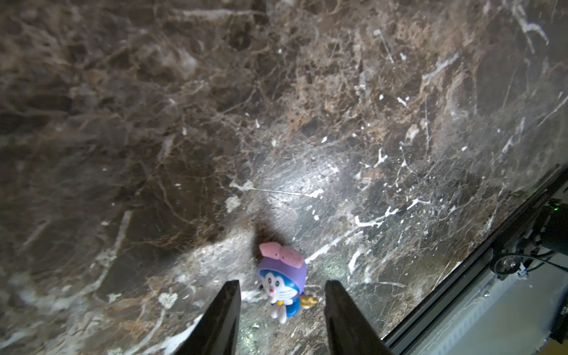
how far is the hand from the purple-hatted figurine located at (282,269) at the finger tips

1.9 cm

